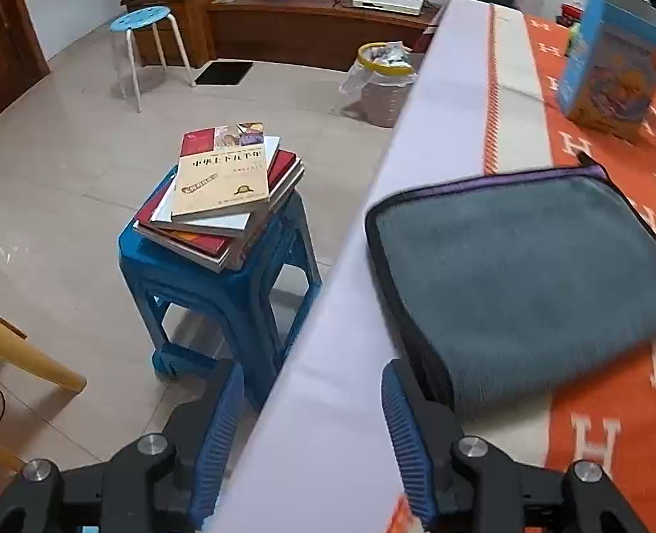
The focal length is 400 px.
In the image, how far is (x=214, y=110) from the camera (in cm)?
176.3

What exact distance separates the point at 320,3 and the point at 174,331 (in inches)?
68.78

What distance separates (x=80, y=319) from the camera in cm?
110.2

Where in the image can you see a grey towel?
(522, 279)

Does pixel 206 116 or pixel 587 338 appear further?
pixel 206 116

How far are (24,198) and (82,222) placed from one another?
0.484 metres

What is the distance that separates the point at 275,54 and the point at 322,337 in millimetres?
2160

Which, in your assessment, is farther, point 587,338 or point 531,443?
point 587,338

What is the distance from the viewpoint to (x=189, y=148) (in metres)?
0.661

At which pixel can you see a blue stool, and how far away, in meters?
(211, 279), 0.614 meters

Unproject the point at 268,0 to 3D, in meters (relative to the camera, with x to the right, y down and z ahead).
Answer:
(-0.306, -1.457, 1.814)

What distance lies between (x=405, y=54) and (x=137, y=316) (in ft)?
4.637

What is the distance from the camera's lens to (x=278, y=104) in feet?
5.839

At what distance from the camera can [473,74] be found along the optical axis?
0.486 m

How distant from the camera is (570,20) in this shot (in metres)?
1.303

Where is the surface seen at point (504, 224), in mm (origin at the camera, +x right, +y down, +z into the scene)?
(145, -35, 304)

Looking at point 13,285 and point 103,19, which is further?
point 103,19

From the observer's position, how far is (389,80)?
1.466 metres

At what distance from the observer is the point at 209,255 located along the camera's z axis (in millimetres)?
572
